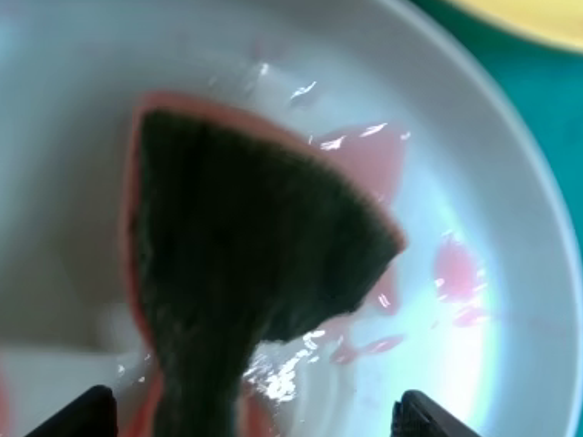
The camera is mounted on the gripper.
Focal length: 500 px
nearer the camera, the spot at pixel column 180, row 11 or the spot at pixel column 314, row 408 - The spot at pixel column 180, row 11.
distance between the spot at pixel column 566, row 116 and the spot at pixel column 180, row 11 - 88 millimeters.
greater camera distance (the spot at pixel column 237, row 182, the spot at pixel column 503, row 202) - The spot at pixel column 503, row 202.
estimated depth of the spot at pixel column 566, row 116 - 118 millimeters.
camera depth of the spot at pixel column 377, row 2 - 100 millimeters.
